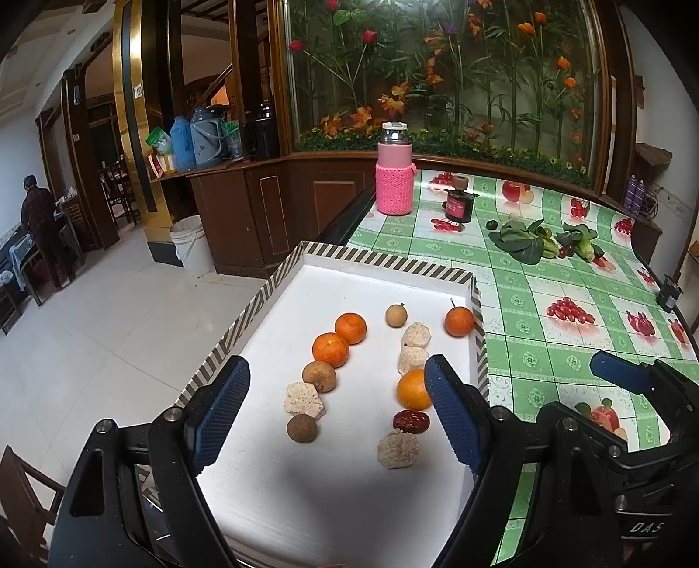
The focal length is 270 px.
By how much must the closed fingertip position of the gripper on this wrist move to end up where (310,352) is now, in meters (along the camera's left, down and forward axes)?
(0.025, 0.029, 0.123)

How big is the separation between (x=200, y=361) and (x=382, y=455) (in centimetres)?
125.5

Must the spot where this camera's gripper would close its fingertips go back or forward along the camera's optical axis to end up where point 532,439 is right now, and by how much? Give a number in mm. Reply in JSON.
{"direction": "back", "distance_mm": 73}

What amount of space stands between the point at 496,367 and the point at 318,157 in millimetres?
1318

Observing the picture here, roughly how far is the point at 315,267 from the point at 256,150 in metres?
1.25

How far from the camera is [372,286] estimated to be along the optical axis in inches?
13.15

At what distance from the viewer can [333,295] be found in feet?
1.05

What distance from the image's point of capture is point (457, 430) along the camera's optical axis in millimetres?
76

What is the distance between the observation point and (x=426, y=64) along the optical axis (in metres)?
0.90

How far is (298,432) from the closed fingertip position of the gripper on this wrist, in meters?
0.09

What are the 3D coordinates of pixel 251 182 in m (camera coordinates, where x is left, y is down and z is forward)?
(0.459, -0.563, 1.332)

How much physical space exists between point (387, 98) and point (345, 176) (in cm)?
47.7

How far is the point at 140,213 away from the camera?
175.7 centimetres

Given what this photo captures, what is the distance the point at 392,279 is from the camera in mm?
334

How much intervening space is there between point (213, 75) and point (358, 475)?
2306mm

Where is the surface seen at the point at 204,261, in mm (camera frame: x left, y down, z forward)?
(939, -181, 1752)

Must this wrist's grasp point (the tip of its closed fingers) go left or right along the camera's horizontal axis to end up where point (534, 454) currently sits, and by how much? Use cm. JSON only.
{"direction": "right", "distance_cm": 6.1}

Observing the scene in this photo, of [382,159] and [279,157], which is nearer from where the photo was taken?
[382,159]

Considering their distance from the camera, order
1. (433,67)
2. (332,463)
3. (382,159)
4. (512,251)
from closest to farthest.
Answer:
(332,463)
(512,251)
(382,159)
(433,67)

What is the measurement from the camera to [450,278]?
310mm

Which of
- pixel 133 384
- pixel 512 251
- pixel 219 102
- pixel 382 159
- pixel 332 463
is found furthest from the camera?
pixel 219 102

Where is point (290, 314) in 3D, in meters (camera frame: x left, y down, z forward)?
(0.050, 0.031, 0.292)

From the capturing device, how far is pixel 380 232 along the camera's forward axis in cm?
47.5

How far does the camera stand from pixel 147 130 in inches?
50.60

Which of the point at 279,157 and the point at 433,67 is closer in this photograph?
the point at 433,67

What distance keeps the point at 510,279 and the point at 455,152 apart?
1.11 meters

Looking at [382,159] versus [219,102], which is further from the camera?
[219,102]
